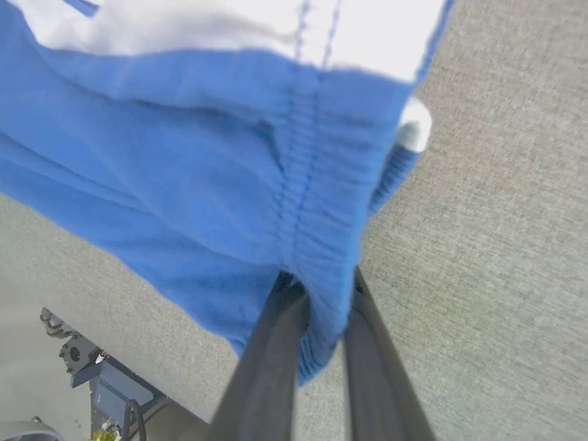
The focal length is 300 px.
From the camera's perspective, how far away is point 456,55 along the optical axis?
0.349ft

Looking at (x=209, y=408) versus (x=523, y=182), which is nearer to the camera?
(x=523, y=182)

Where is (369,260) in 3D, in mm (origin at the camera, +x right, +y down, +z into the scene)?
(31, 16, 124)

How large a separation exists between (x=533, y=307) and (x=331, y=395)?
0.296 feet

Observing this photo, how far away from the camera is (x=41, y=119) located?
15.4 centimetres

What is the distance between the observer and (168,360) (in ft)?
0.575

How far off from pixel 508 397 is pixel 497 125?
0.102 meters

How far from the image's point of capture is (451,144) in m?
0.109

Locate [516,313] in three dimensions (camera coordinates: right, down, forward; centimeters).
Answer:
(8.2, 3.4, 10.6)

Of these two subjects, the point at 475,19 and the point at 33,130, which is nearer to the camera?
the point at 475,19

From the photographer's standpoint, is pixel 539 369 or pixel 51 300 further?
pixel 51 300

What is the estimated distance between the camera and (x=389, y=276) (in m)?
0.122

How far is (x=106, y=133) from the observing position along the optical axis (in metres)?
0.129

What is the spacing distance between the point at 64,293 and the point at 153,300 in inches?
3.14

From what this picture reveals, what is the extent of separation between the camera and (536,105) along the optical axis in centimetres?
9.9

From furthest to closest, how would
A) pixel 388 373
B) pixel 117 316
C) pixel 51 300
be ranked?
1. pixel 51 300
2. pixel 117 316
3. pixel 388 373

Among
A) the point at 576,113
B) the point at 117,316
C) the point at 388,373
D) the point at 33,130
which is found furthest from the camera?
the point at 117,316

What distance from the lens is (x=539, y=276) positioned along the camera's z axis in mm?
103

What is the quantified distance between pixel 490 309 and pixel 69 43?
211 millimetres

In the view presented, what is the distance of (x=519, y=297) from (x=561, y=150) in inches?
2.10

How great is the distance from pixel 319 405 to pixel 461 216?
104 millimetres

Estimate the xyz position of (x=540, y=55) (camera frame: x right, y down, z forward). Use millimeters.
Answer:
(85, -57, 97)

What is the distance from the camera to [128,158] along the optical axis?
0.123 metres
